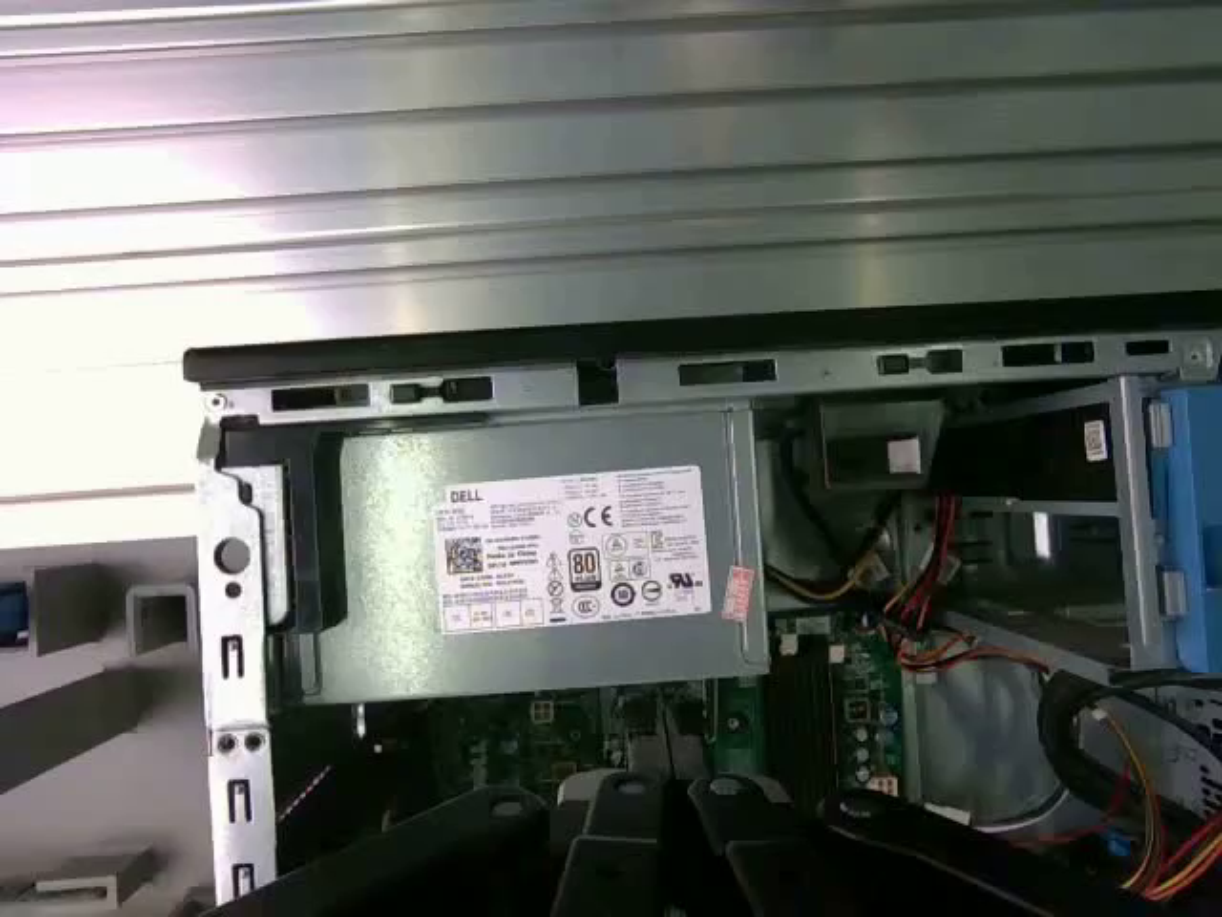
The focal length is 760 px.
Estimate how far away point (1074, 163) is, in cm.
38.2
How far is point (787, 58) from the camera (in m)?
0.380
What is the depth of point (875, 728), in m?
0.352
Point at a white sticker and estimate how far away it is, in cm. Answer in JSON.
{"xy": [575, 549], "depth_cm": 21.5}
